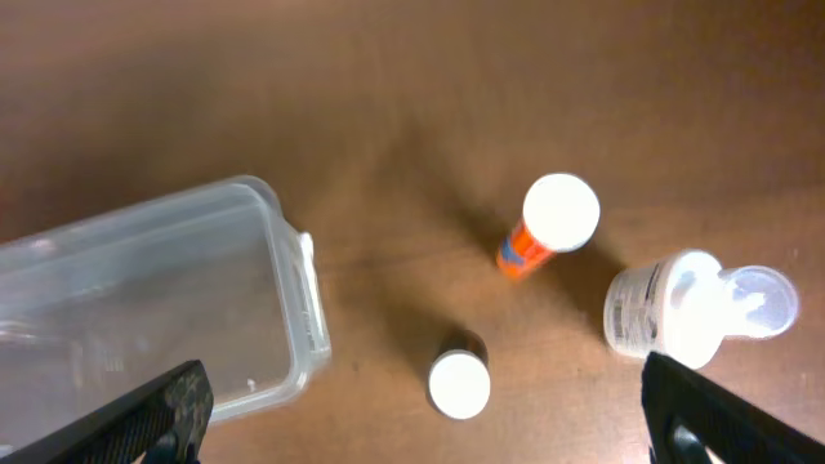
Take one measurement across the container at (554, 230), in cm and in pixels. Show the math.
Physical size ≈ 3.0 cm
Edges: (523, 216), (581, 246)
Size in the image = √((581 - 523)² + (246 - 216)²) = 65 px
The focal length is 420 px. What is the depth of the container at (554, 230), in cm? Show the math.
Depth = focal length × physical size / size in the image = 420 × 3.0 / 65 = 19.4 cm
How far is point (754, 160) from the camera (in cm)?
33.2
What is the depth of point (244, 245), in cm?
34.7
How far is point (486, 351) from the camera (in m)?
0.315
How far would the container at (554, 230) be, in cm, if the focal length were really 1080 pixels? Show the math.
Depth = focal length × physical size / size in the image = 1080 × 3.0 / 65 = 49.8 cm
